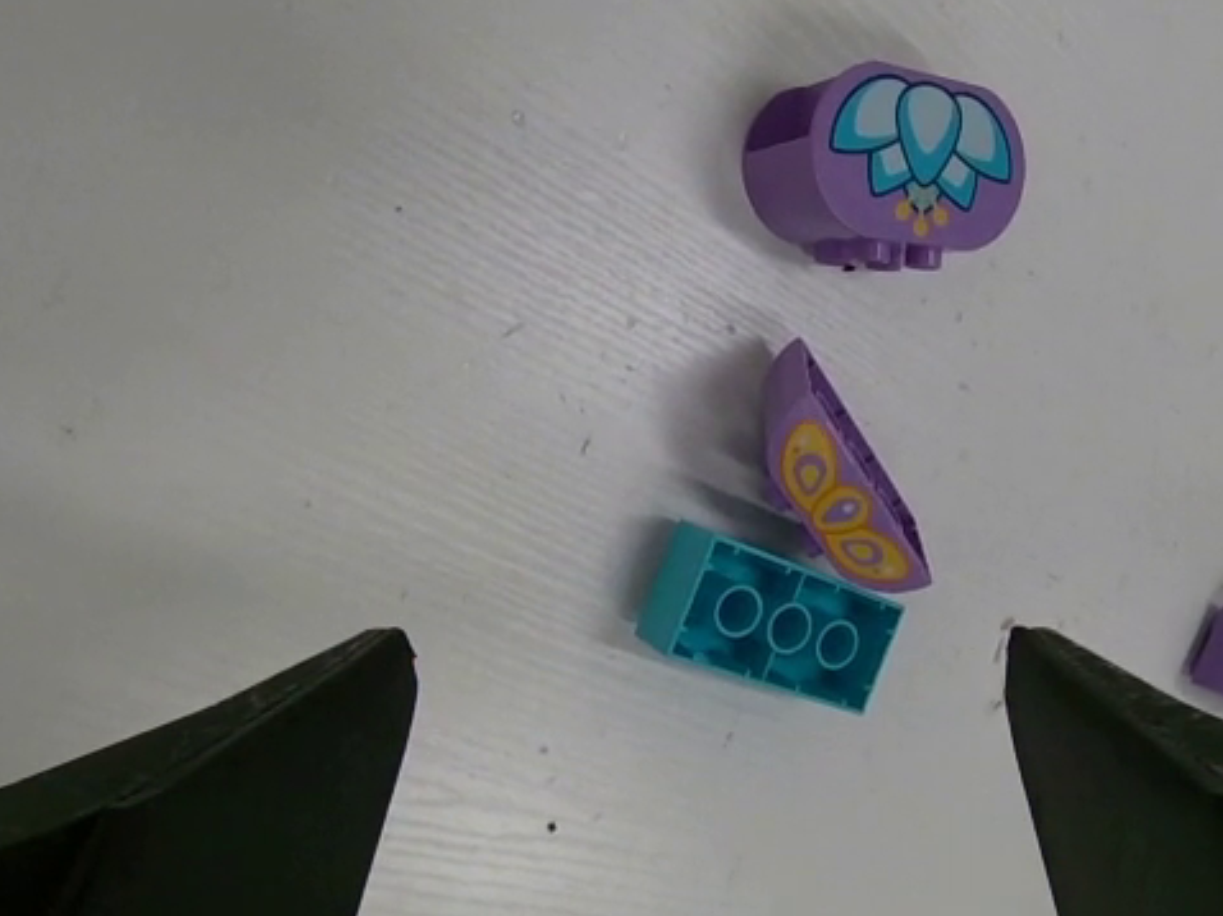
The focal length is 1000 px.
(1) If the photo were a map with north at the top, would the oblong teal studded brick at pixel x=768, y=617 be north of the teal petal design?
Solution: no
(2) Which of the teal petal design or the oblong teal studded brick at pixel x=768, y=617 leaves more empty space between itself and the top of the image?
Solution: the oblong teal studded brick
